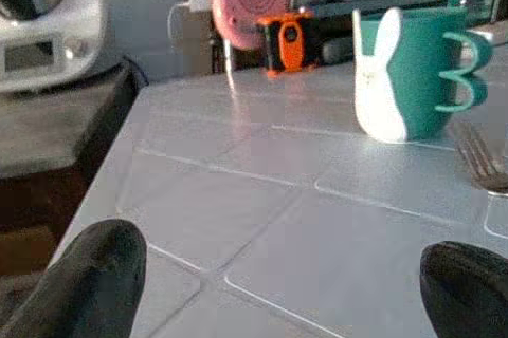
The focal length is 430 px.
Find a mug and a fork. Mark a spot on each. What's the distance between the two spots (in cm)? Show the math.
Mug: pixel (410, 76), depth ≈ 30.2 cm
Fork: pixel (487, 170), depth ≈ 27.4 cm
Gap in the image plane ≈ 8.1 cm
Depth gap = 30.2 − 27.4 = 2.8 cm
Distance = √(gap in the image plane² + depth gap²) = √(8.1² + 2.8²) = 8.6 cm
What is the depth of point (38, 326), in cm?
6.2
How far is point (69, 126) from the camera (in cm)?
53.8
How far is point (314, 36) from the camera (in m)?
0.649
